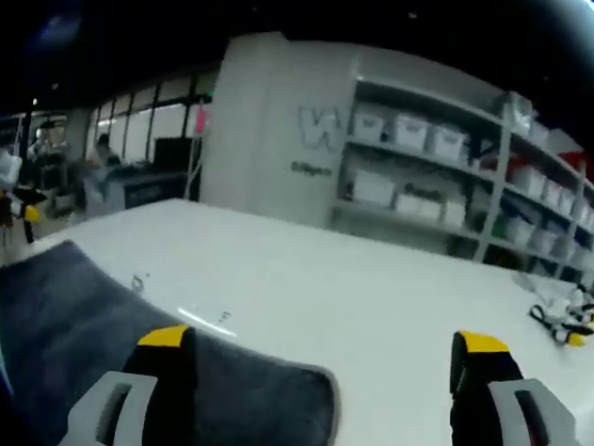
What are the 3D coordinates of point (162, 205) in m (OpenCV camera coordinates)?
(-0.596, -0.081, 0.872)

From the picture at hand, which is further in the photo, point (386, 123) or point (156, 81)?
point (156, 81)

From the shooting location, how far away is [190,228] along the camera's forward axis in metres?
0.657

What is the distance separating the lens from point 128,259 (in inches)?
16.06

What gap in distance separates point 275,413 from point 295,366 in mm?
77

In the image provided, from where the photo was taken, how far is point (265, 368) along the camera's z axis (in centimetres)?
23.5

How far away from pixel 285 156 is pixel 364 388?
2.490 m

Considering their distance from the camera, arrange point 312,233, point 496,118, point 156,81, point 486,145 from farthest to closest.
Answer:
point 156,81 > point 486,145 > point 496,118 > point 312,233

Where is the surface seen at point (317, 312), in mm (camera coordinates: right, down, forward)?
(33, 153, 367)

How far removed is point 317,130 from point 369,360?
95.40 inches

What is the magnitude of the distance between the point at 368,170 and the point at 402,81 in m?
1.146

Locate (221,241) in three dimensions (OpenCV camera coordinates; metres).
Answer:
(-0.211, 0.050, 0.603)

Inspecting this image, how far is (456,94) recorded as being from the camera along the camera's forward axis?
70.94 inches

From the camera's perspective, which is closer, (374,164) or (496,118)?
(496,118)

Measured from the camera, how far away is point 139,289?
326 mm

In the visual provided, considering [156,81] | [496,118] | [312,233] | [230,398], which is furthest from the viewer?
[156,81]

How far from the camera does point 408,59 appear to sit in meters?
1.863

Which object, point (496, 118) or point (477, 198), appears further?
point (477, 198)

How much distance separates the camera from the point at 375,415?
17.2 centimetres

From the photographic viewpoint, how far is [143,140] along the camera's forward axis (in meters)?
3.617

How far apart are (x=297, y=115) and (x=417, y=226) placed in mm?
1831

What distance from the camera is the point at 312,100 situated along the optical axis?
2.283 m

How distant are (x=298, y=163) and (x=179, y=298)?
230.0 centimetres
